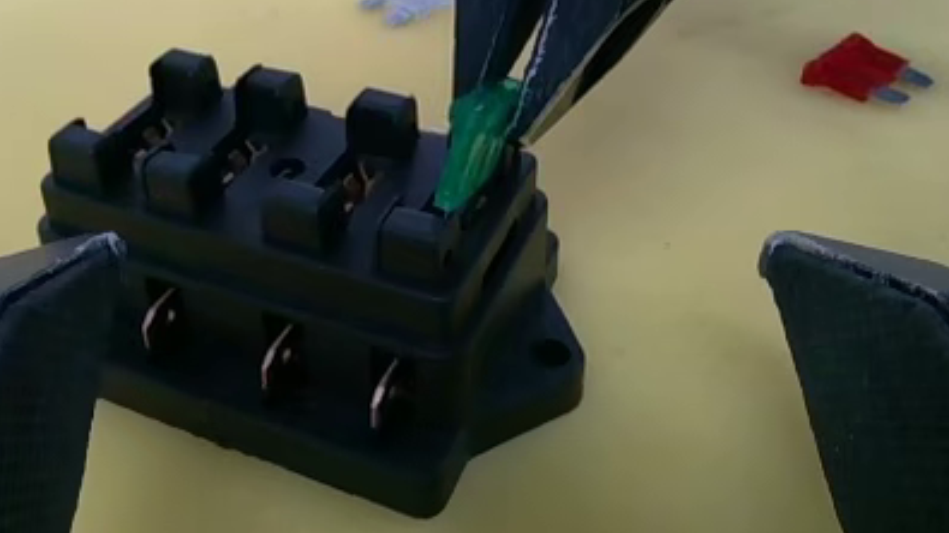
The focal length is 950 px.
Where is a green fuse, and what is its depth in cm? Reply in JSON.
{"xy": [479, 147], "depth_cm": 11.7}
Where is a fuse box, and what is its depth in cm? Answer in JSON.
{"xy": [308, 277], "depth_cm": 11.9}
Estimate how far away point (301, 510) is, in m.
0.119
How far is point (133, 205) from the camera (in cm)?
13.1
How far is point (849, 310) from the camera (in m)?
0.086
